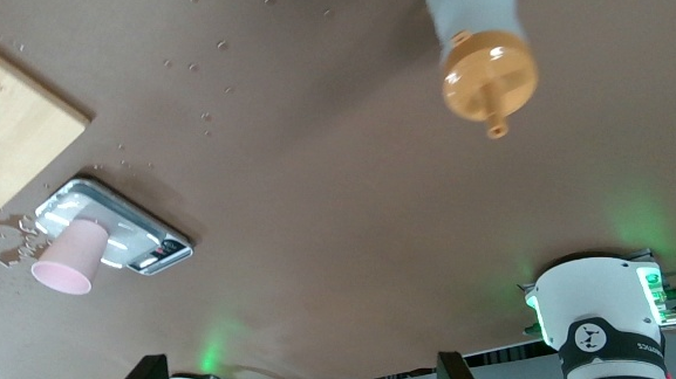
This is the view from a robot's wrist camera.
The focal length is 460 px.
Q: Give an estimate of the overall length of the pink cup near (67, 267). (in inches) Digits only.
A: 3.8
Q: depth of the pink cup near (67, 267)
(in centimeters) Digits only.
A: 57.0
